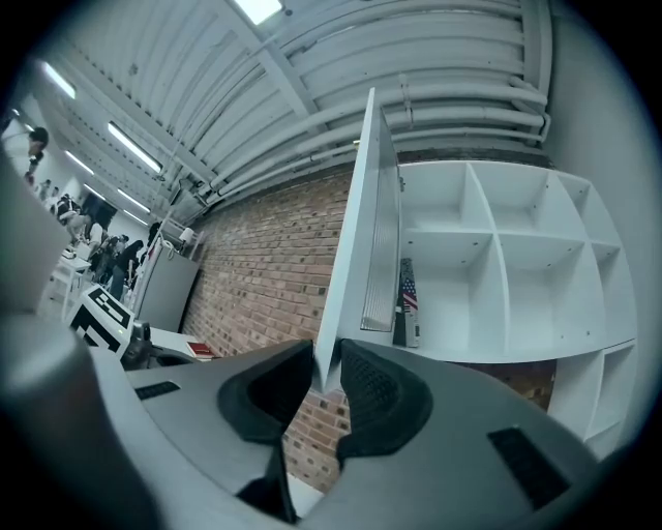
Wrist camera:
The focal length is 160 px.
what is distance between the spot at [348, 149] and the spot at [321, 218]
[1] 0.630 m [2] 0.932 m
[1] 0.630 m
what is distance between the spot at [271, 267] and the spot at [200, 300]
[1] 1.102 m [2] 0.525 m
[1] 1.102 m
what is distance between the spot at [336, 322] and the spot at [217, 293]
[1] 1.569 m [2] 1.009 m [3] 0.649 m
[1] 1.569 m
Which has the larger distance to the camera, the spot at [200, 300] or the spot at [310, 118]?
[1] the spot at [200, 300] [2] the spot at [310, 118]
[1] the spot at [200, 300]
Range to the spot at [348, 149]?
[1] 2.207 m [2] 1.080 m
[2] 1.080 m
